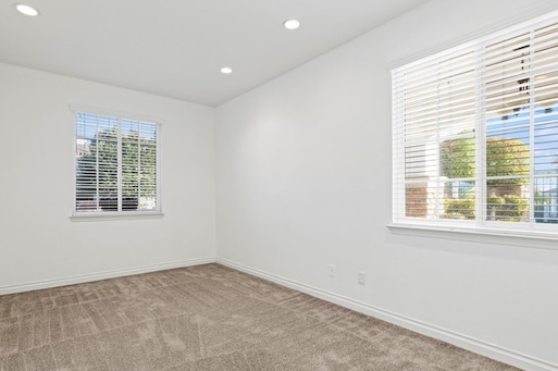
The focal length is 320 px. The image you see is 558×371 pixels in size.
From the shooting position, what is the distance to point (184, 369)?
6.90ft

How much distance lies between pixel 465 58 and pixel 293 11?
145 cm

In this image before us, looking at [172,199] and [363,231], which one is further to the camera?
[172,199]

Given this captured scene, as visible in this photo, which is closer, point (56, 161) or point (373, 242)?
point (373, 242)

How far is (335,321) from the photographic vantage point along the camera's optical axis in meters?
2.95

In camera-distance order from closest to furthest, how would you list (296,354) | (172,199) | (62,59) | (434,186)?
1. (296,354)
2. (434,186)
3. (62,59)
4. (172,199)

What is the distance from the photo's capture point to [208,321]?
2.96m

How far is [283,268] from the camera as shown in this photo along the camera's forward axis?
418 centimetres

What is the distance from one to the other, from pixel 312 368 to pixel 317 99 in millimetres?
2759

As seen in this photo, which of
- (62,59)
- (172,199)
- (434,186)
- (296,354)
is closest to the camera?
(296,354)

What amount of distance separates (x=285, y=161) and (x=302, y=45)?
1.39 metres

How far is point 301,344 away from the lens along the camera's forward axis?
98.0 inches

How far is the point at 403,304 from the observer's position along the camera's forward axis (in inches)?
112

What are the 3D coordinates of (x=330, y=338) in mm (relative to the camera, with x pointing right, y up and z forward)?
(422, -1273, 2590)

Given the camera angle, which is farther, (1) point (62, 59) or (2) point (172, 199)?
(2) point (172, 199)

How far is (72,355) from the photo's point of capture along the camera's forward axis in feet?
7.51

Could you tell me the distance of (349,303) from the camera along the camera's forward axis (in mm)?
3268

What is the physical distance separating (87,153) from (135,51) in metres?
1.76

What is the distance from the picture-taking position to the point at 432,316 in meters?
2.63

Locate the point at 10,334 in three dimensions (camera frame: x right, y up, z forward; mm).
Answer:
(-2317, -1288, 2631)

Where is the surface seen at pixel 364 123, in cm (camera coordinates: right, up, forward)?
(84, 60, 320)

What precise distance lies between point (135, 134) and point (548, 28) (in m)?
4.83

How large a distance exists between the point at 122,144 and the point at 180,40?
2147 millimetres
